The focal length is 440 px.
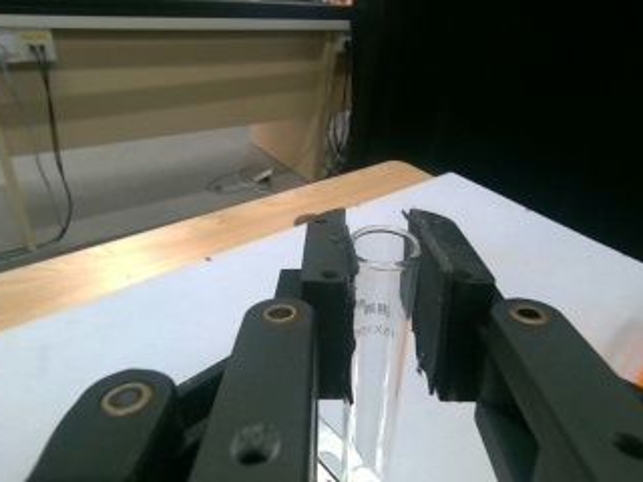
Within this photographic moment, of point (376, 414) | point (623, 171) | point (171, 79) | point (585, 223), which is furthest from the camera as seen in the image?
point (171, 79)

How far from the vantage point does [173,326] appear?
34.4 centimetres

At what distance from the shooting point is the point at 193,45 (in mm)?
1485

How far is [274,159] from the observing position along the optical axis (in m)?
2.284

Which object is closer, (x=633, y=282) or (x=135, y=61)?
(x=633, y=282)

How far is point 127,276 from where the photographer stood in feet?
1.371

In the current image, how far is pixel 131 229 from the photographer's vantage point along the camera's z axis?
164.1 cm

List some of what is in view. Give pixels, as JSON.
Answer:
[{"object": "clear glass test tube", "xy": [380, 302]}]

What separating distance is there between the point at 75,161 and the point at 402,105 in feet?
5.112

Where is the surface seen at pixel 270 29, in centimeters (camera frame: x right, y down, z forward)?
(-18.8, -78.3, 161.1)

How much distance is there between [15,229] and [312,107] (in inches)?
49.05

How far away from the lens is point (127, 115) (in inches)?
58.27

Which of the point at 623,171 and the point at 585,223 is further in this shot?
the point at 585,223

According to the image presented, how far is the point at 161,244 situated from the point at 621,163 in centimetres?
103.8

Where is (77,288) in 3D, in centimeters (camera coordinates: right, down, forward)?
(-22.0, 4.3, 39.8)

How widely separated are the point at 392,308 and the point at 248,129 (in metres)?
2.547

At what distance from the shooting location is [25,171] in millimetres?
1627

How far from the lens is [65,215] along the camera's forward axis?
1659 mm
